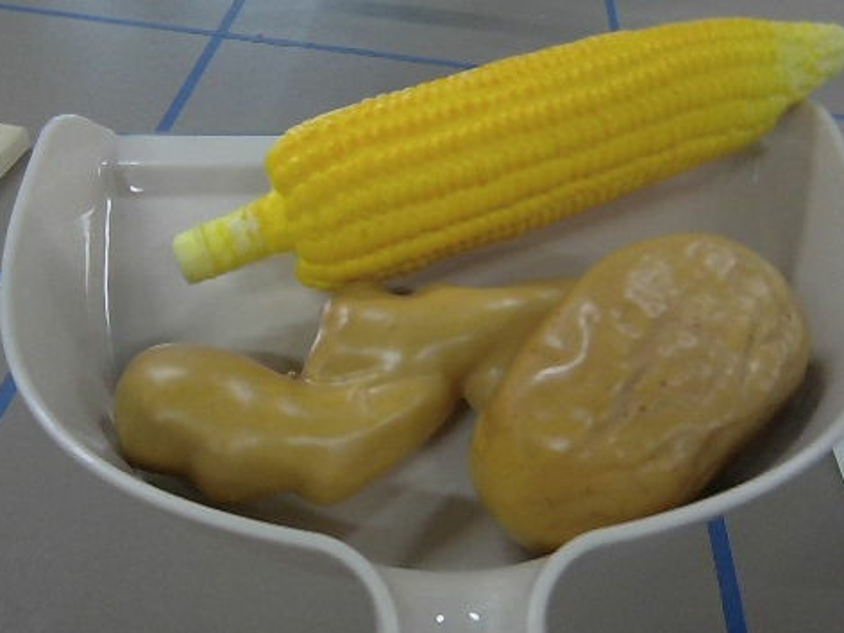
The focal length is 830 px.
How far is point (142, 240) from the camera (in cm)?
23.8
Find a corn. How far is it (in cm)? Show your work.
Location: (408, 177)
Edge pixels: (488, 65), (541, 224)
Span in the image = √((541 - 488)² + (224 - 65)²) = 168 px
Physical span ≈ 4.2 cm
Depth = focal length · physical span / span in the image = 830 · 4.2 / 168 = 20.8 cm
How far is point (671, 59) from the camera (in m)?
0.211
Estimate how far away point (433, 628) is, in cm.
14.1
